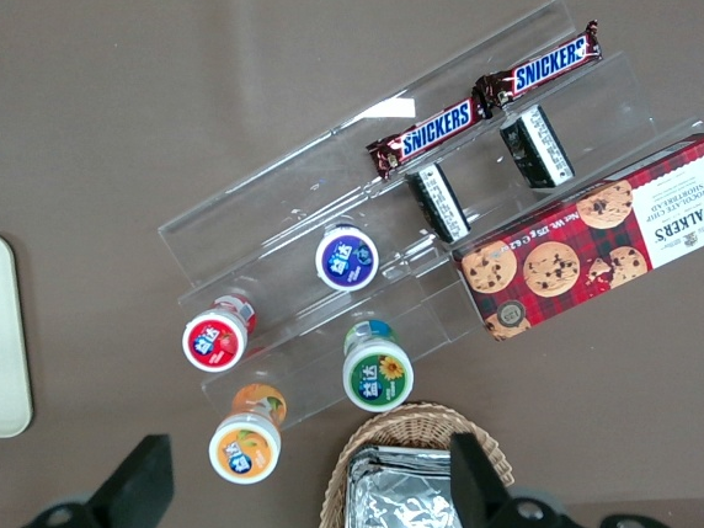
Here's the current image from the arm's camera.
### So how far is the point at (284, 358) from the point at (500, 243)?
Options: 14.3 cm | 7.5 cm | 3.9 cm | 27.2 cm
27.2 cm

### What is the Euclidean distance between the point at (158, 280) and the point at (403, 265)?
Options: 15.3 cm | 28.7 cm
28.7 cm

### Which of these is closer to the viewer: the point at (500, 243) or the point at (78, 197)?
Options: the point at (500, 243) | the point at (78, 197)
the point at (500, 243)

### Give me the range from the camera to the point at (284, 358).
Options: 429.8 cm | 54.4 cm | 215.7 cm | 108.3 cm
54.4 cm

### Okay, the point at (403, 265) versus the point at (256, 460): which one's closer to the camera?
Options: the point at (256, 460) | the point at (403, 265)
the point at (256, 460)

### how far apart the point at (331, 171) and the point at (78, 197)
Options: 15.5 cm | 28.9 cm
28.9 cm

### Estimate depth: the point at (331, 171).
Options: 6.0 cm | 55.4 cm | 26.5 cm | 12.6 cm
55.4 cm

